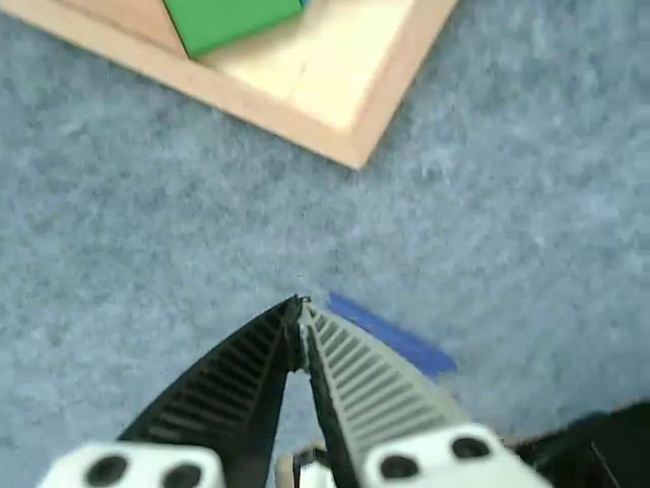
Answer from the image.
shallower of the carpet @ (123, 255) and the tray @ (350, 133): tray
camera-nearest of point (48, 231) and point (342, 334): point (342, 334)
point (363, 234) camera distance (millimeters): 168
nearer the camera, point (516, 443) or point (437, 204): point (437, 204)
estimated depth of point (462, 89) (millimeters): 145
